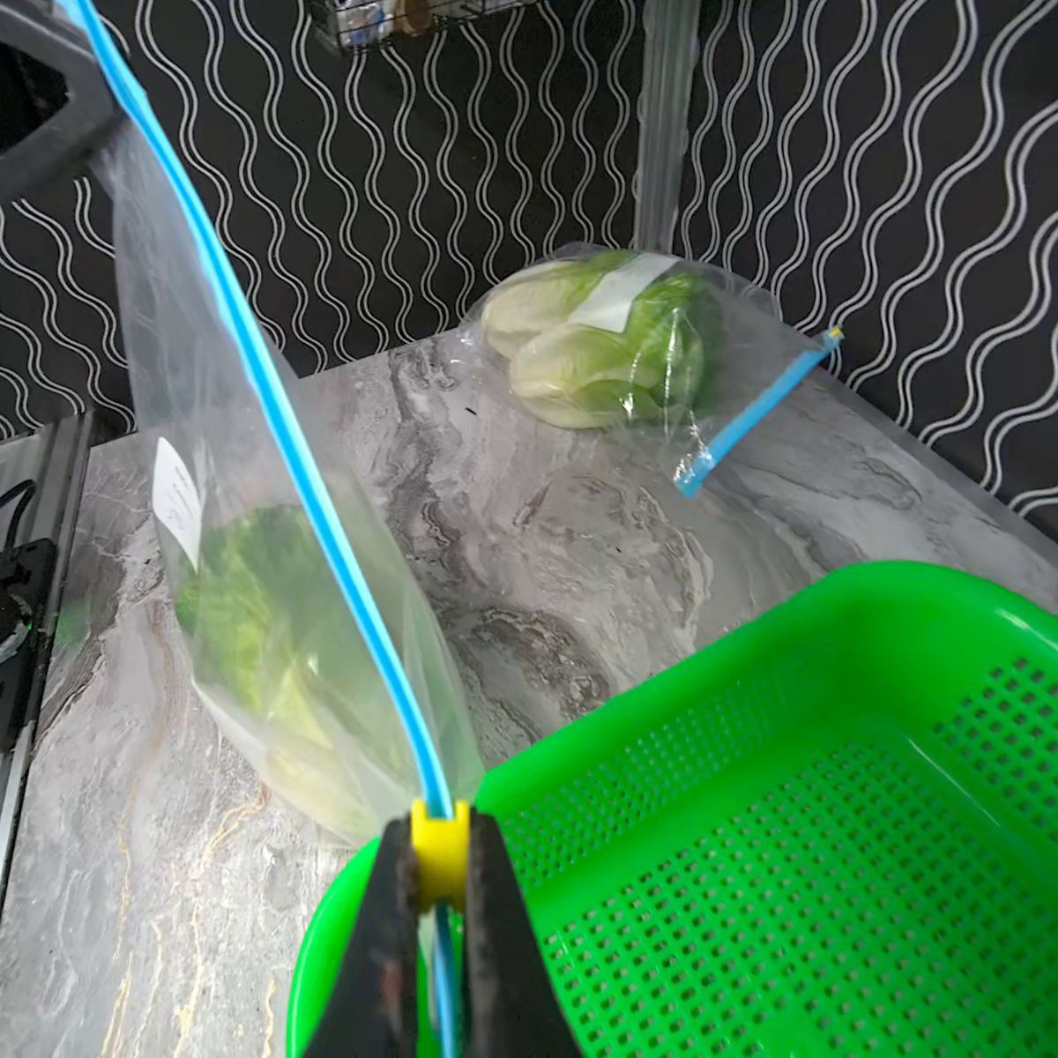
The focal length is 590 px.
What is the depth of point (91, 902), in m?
0.356
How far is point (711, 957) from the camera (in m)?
0.289
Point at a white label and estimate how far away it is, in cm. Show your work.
Position in the image: (605, 310)
Edge pixels: (593, 326), (657, 254)
Span in pixels = √((657 - 593)² + (326 - 254)²) = 96 px
True span ≈ 8.2 cm
Depth = focal length × true span / span in pixels = 590 × 8.2 / 96 = 50.4 cm
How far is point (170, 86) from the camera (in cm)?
55.0
